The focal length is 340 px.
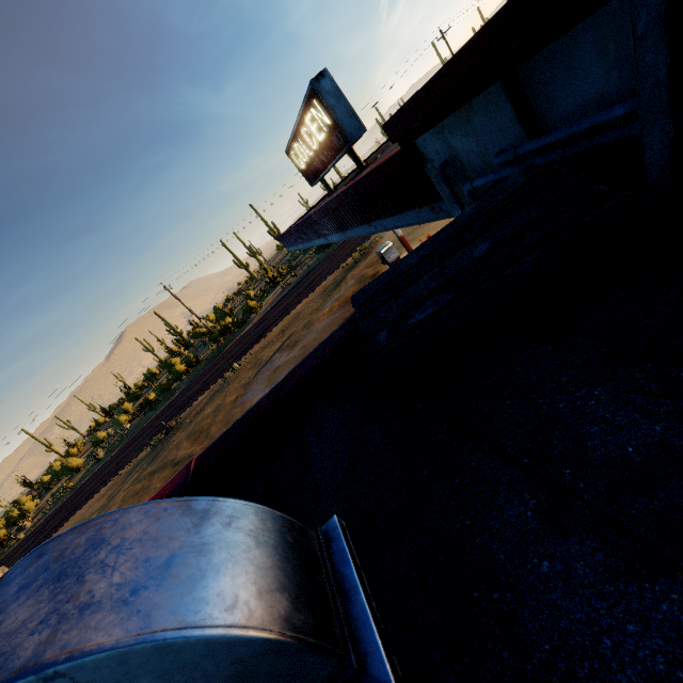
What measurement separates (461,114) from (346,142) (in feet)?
23.0

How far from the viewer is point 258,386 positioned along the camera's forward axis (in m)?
17.7

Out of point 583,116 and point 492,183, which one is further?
point 492,183

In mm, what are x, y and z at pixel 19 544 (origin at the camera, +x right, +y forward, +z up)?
(-29237, 31031, -18473)

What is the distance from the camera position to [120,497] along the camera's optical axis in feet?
65.3

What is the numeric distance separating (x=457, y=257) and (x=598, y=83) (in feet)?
3.32

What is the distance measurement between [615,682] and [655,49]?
1.67 meters

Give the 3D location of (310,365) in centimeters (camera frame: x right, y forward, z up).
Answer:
(-20, 217, -15)

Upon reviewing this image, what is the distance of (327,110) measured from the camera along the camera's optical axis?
26.4ft

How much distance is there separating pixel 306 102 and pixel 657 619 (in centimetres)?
1038

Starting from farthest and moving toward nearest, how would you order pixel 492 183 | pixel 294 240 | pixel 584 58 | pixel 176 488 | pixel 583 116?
pixel 294 240 > pixel 492 183 > pixel 176 488 > pixel 583 116 > pixel 584 58

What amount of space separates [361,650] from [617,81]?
7.71 ft

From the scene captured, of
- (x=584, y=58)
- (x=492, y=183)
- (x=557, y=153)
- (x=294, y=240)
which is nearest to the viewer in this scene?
(x=584, y=58)

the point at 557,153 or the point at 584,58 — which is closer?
the point at 584,58

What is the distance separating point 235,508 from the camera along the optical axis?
0.99m

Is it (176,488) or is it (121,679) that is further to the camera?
(176,488)

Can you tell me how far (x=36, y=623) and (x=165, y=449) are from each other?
23.4 metres

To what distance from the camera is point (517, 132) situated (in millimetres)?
2109

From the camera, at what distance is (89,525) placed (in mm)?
902

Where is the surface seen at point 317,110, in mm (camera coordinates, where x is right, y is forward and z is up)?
(-592, 8422, 5698)

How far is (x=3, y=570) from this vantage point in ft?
2.97

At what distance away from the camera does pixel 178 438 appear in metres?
20.9

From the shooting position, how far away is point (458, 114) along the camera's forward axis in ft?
7.76
